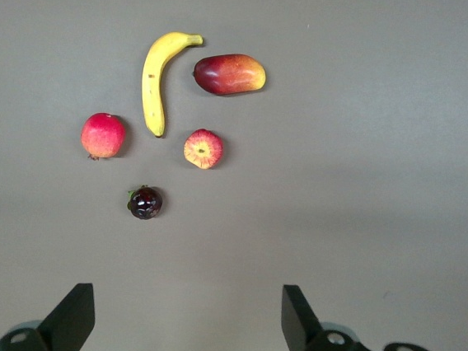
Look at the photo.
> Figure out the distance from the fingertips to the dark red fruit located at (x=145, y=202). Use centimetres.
43 cm
